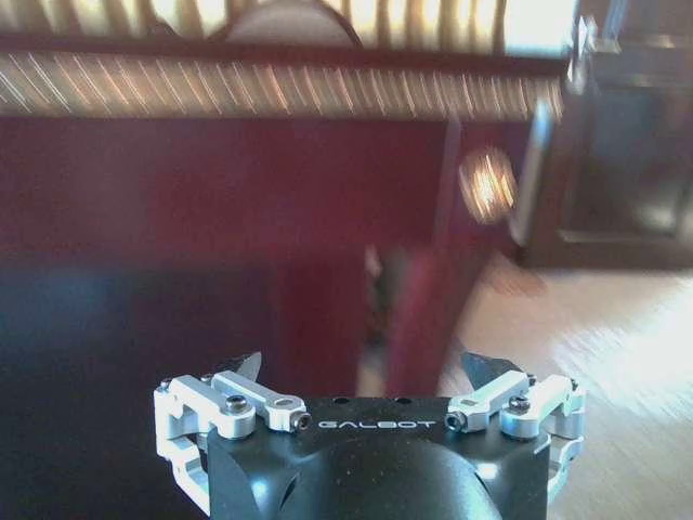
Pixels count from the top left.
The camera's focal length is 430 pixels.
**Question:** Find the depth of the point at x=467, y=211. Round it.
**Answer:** Around 13 inches.

